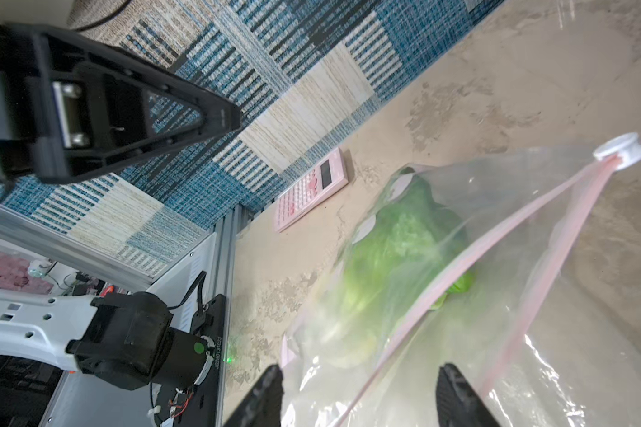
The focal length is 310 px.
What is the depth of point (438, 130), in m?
0.41
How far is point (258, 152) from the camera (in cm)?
61.4
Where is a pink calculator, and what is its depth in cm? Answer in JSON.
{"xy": [325, 178], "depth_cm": 48.3}
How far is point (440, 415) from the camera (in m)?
0.09
